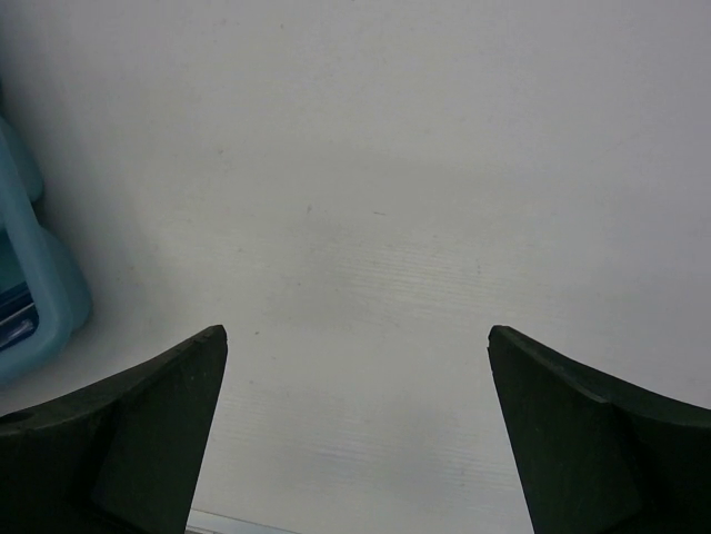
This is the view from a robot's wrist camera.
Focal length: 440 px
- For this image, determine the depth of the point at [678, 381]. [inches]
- It's 13.7 in away.
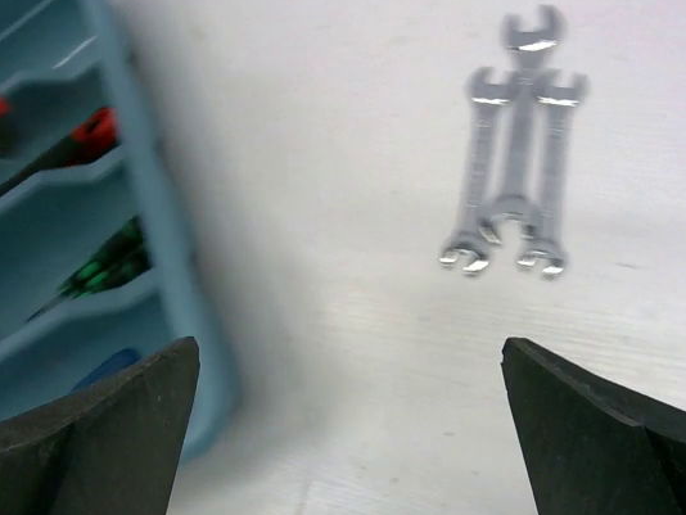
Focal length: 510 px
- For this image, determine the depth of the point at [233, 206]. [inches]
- It's 16.7 in away.
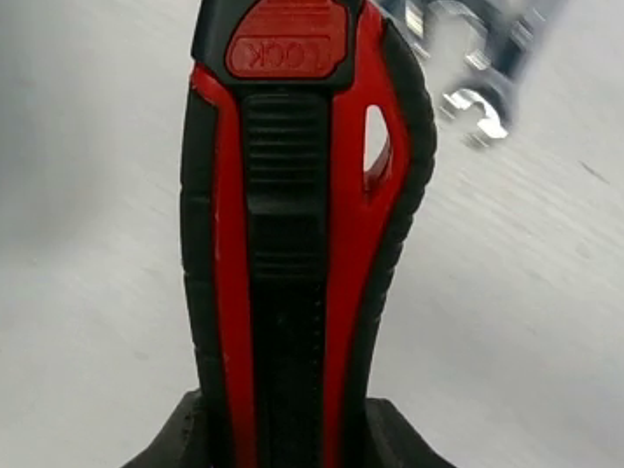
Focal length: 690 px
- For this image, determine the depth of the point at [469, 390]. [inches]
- It's 10.6 in away.
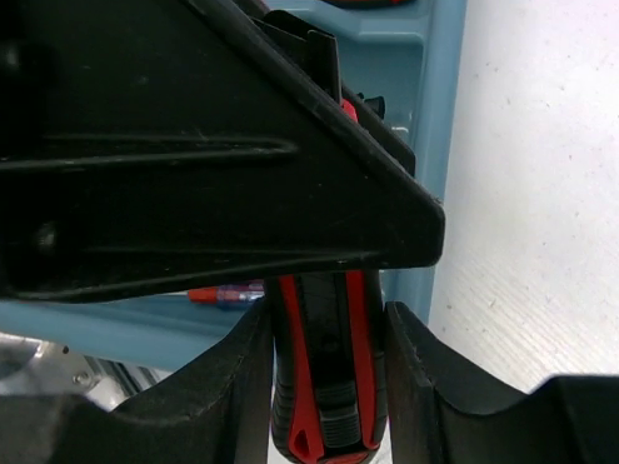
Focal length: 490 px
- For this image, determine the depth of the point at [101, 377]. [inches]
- It's 15.4 in away.
